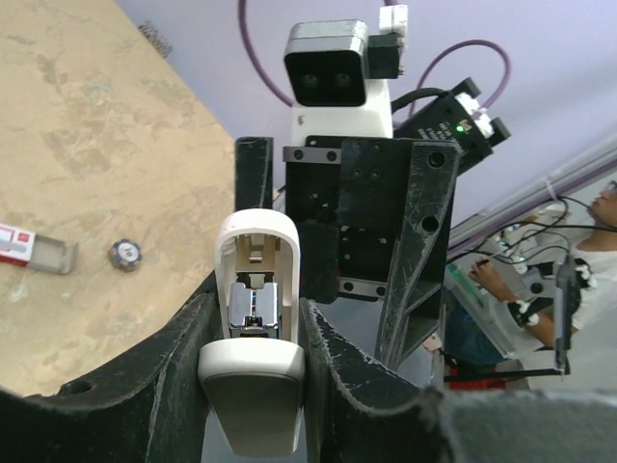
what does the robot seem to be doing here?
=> It seems to be holding a white and silver object in its gripper above a table.
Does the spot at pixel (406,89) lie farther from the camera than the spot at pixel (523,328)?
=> no
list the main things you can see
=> gripper fingers, white and silver object, small round disc, red and silver item, table, robot hardware with cables, person
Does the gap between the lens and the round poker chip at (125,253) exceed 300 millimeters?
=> yes
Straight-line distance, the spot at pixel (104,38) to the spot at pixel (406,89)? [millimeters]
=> about 563 millimeters
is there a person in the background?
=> yes, on the right side
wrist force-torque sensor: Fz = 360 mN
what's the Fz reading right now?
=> Fz is reading 360 mN.
